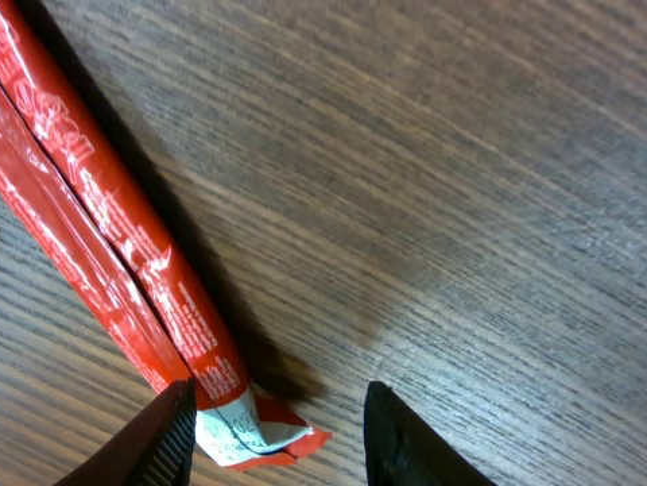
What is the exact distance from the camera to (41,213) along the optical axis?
87 mm

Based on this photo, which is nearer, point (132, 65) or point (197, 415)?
point (132, 65)

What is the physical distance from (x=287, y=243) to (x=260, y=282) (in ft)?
0.041

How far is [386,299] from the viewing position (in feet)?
0.330

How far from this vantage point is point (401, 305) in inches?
3.97

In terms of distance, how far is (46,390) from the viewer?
0.416ft

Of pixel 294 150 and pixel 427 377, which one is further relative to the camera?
pixel 427 377

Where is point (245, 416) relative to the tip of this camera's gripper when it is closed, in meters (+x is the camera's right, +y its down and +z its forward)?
(-0.009, 0.007, 0.010)

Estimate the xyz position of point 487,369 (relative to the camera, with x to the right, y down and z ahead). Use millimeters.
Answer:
(38, 29, 106)

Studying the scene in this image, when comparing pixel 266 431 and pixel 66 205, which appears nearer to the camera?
pixel 66 205

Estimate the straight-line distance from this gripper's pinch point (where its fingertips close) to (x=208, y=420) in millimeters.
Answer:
22

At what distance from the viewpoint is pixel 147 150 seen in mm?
90

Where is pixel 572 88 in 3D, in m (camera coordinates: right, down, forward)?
(0.042, -0.027, 0.079)

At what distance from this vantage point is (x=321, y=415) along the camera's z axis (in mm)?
118

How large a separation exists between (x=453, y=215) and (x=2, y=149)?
9.3 cm

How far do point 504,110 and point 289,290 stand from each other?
57 mm

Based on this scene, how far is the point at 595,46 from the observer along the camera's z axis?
76 millimetres

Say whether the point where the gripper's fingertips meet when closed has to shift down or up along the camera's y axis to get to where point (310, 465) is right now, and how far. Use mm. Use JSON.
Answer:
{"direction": "down", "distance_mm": 30}

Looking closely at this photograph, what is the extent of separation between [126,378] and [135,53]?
8.8cm

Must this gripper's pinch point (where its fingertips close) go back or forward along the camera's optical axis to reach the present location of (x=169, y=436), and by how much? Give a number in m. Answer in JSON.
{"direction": "back", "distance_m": 0.022}

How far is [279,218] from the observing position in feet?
0.309

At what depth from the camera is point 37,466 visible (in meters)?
0.144

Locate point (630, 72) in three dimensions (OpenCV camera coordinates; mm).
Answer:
(51, -28, 78)

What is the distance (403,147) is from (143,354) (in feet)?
0.241
